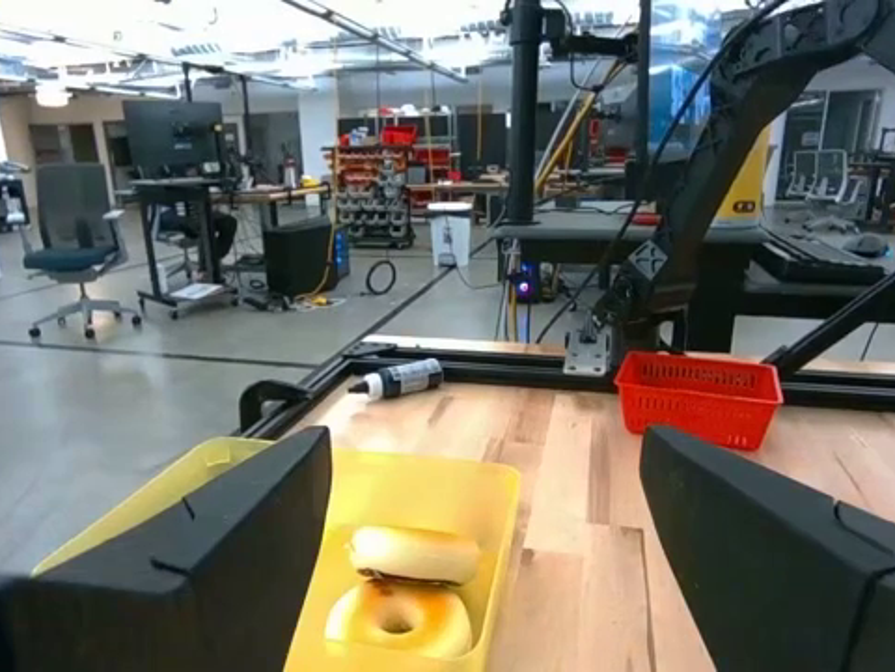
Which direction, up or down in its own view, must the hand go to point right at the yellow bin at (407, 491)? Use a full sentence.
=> Per the wrist feed, pointing the jaws at the yellow bin at (407, 491) needs a move down.
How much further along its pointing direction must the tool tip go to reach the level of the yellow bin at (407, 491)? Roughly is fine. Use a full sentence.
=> For the fingertips to be even with the yellow bin at (407, 491), the arm must advance 12 inches.
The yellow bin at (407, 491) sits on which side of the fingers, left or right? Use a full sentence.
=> For alignment with the yellow bin at (407, 491), the direction of travel is left.
